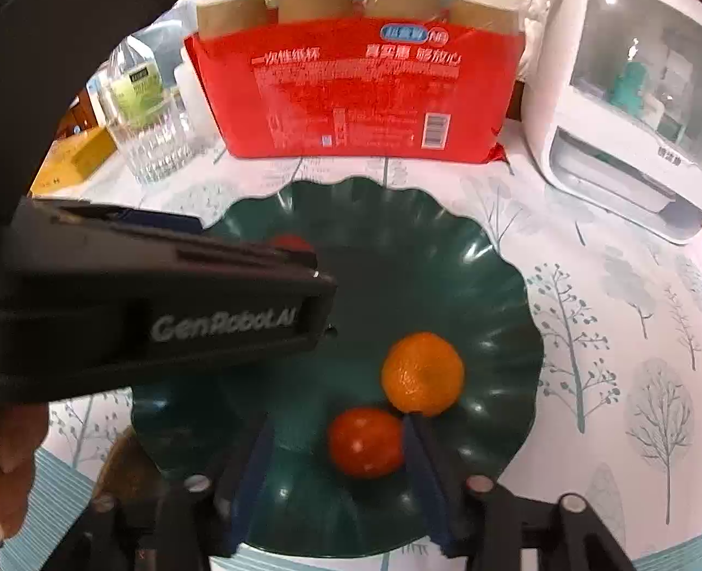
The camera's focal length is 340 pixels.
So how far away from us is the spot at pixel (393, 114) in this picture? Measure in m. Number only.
0.266
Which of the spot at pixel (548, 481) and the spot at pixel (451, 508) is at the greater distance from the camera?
spot at pixel (548, 481)
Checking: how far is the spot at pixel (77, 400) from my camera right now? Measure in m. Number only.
0.169
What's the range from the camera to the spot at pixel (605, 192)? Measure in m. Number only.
0.271
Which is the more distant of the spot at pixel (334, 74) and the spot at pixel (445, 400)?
spot at pixel (334, 74)
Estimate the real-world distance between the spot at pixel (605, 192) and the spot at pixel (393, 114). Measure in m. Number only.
0.238
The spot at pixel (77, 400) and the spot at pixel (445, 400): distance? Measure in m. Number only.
0.245
